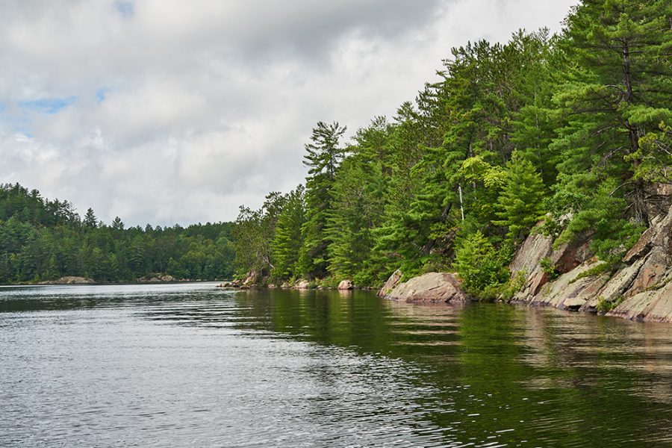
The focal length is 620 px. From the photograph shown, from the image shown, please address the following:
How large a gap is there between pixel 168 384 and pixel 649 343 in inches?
659

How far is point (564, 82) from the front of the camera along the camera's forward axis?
51656 millimetres

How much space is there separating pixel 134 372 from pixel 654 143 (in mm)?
29590

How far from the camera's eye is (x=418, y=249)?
2758 inches

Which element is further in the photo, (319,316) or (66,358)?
(319,316)

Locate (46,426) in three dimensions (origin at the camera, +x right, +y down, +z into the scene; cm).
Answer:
(-605, 424, 1293)

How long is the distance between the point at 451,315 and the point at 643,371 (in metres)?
21.6

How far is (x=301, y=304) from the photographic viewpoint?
185ft

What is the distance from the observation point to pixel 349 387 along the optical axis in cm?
1648

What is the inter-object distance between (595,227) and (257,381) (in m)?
28.0

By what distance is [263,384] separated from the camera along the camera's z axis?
1738 cm

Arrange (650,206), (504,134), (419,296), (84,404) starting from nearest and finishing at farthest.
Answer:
(84,404), (650,206), (419,296), (504,134)

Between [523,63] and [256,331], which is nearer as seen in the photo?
[256,331]

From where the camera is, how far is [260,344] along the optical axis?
26.5 m

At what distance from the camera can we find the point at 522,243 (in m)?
54.8

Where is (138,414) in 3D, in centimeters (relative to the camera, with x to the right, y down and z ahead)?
(-444, 427, 1391)

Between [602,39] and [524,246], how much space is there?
66.5 ft

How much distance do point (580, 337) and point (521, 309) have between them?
54.0 feet

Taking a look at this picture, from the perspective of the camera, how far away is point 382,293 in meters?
67.6

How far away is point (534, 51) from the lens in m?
76.9

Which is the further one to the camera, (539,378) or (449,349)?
(449,349)

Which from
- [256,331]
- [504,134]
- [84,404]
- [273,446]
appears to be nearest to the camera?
[273,446]

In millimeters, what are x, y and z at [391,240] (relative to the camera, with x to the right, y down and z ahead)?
(6353, 1919, 70625)
